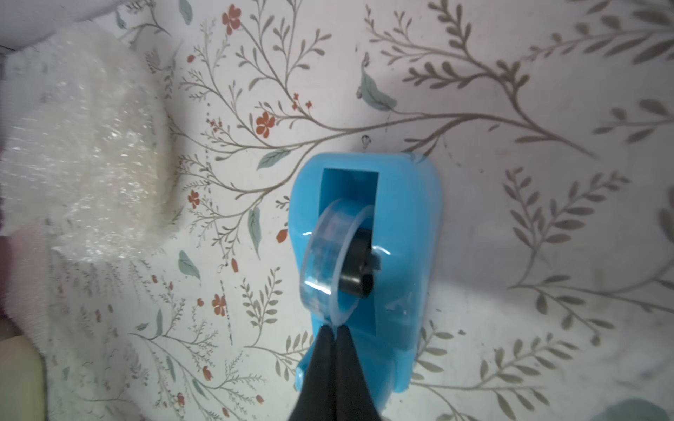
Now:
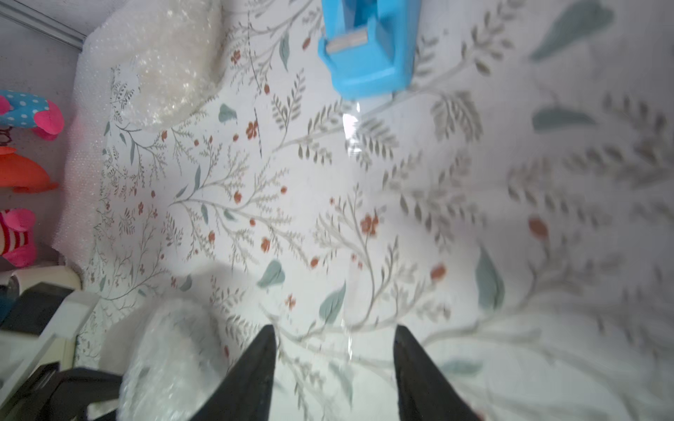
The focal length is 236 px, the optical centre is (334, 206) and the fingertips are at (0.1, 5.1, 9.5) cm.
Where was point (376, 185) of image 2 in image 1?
out of view
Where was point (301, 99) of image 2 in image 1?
[276, 304]
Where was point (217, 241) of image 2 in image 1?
[187, 407]
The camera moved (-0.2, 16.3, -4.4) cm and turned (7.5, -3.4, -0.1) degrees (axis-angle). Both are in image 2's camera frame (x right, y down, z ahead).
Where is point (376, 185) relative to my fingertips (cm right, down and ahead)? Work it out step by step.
Same point in image 1: out of view, so can't triangulate
Depth by eye: about 15.6 cm
Right of the camera = (x - centre x) * depth / focal length = (376 - 334) * 15.6 / 236 = 2.8 cm
Down from the camera = (y - centre y) * depth / focal length = (185 - 206) * 15.6 / 236 = -1.4 cm
Offset = (right, down, depth) - fingertips = (2.8, -1.4, 15.6) - (0.1, 5.1, 9.5) = (2.7, -6.5, 6.1) cm
Between the fingers? no
